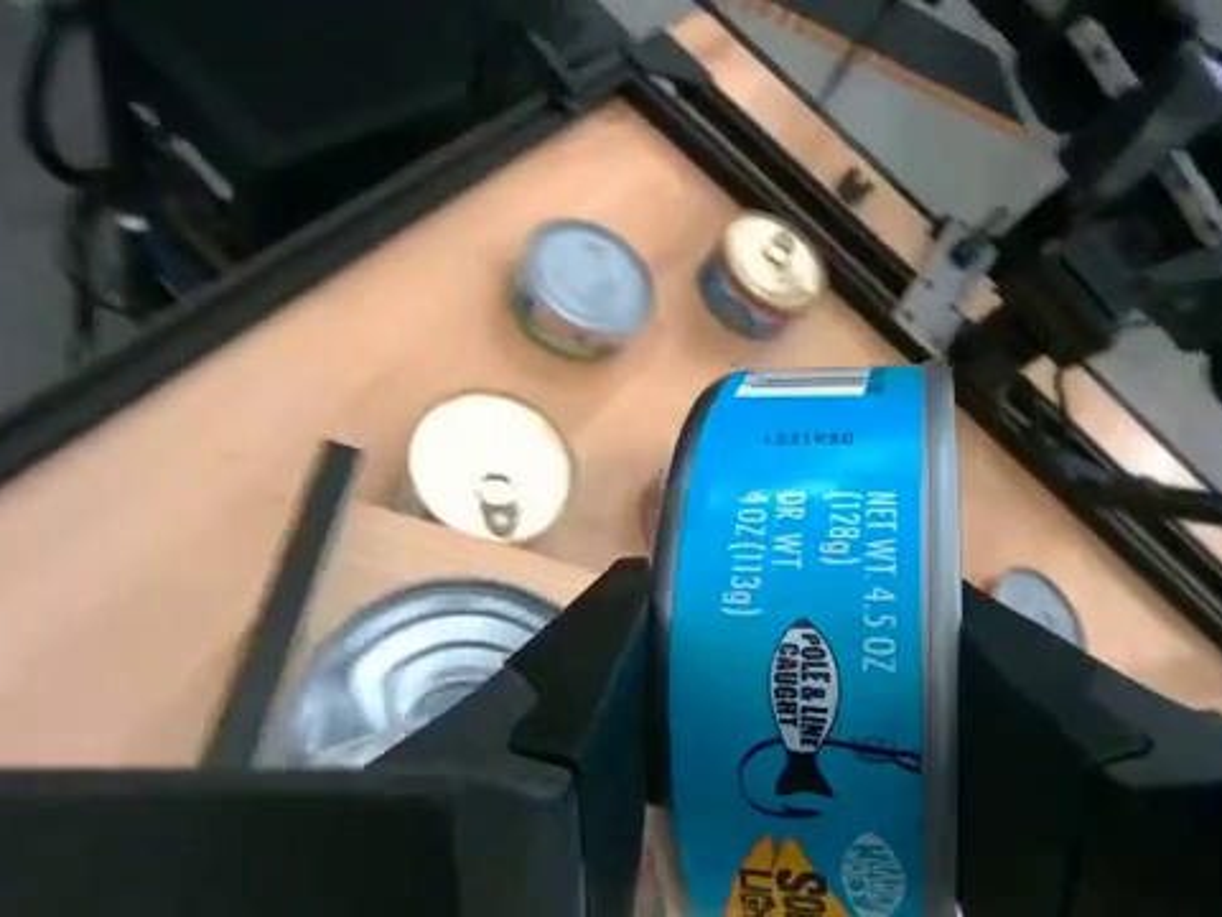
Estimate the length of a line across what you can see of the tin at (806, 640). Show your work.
Real size ≈ 3.0 cm
Edges: (663, 640), (958, 640)
Size in pixels = 958 − 663 = 295 px
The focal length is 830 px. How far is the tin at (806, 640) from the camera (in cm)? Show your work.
Depth = focal length × real size ÷ size in pixels = 830 × 3.0 ÷ 295 = 8.4 cm
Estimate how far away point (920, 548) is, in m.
0.086
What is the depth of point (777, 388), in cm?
10.4
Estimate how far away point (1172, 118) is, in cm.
30.2
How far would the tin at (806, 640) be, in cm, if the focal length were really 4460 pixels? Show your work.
Depth = focal length × real size ÷ size in pixels = 4460 × 3.0 ÷ 295 = 45.4 cm
